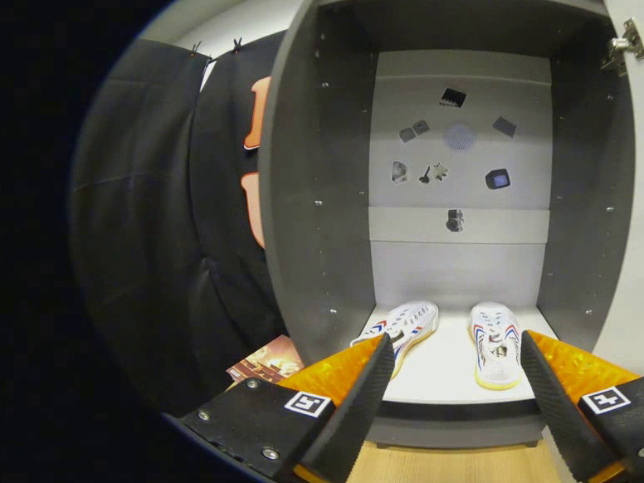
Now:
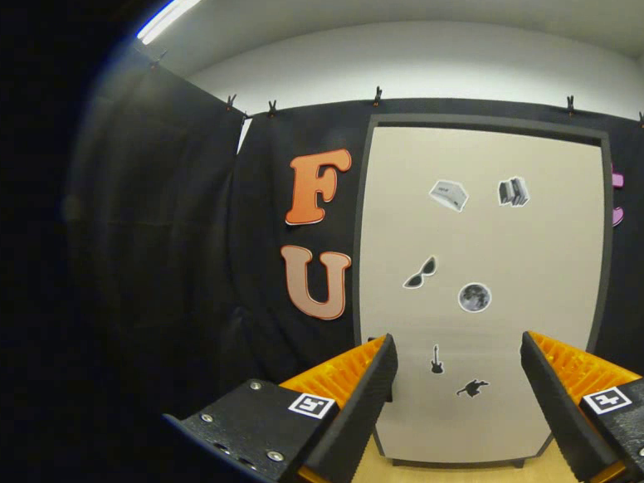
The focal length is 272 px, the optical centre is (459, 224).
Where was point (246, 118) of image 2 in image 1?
[211, 60]
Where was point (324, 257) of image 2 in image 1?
hidden
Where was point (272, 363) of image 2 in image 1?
[246, 321]
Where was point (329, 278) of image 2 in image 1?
hidden
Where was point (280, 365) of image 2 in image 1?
[255, 324]
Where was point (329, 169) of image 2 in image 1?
hidden
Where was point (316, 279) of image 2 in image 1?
hidden
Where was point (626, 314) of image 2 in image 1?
hidden
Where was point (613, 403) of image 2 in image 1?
on the gripper
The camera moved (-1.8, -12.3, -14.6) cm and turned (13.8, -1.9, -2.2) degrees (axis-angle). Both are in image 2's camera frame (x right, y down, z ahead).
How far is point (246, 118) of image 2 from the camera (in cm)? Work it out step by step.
In image 1: (211, 60)
Lens distortion: too large to triangulate
Depth ≈ 95.3 cm
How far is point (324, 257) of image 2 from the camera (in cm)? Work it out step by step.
In image 1: hidden, so can't triangulate
Depth ≈ 83.9 cm
